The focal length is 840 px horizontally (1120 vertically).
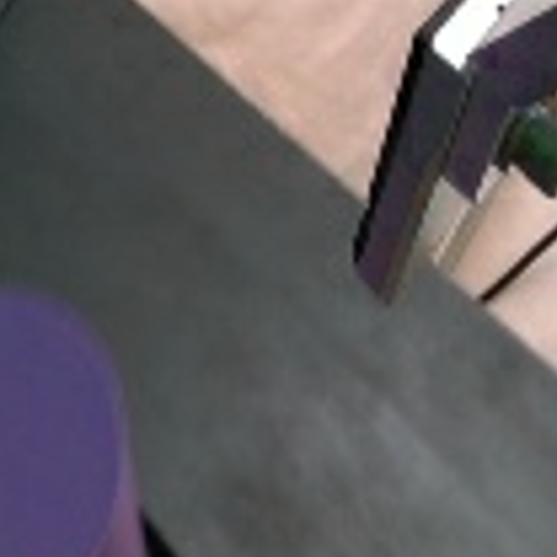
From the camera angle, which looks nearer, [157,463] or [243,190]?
[157,463]

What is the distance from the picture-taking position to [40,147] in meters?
0.469

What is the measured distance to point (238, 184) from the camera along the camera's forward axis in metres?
0.478

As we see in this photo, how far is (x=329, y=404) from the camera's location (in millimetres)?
410

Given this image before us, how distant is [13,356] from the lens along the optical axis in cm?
14.4

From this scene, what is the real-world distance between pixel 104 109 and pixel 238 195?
9.4 centimetres

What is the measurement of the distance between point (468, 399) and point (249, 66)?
0.855ft

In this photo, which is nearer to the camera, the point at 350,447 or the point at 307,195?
the point at 350,447

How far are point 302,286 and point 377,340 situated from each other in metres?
0.043

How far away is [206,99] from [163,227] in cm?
9.1

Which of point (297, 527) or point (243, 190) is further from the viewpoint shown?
point (243, 190)

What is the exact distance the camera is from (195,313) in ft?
1.394

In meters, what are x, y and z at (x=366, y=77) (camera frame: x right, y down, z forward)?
(0.059, -0.103, 0.582)

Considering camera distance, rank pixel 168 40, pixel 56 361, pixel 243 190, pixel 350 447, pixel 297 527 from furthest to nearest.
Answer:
pixel 168 40 > pixel 243 190 > pixel 350 447 > pixel 297 527 > pixel 56 361

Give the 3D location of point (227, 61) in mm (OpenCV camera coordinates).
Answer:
(-37, -118, 606)

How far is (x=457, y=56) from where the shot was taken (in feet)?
0.368

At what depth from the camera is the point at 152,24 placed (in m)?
0.548

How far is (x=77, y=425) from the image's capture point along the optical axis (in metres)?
0.139

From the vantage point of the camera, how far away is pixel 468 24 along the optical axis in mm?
114

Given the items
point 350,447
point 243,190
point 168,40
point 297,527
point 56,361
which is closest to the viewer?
point 56,361

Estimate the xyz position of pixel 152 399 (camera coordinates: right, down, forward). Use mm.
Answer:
(-60, 42, 395)

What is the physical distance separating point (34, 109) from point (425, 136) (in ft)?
1.328

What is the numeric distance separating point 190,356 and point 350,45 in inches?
9.77
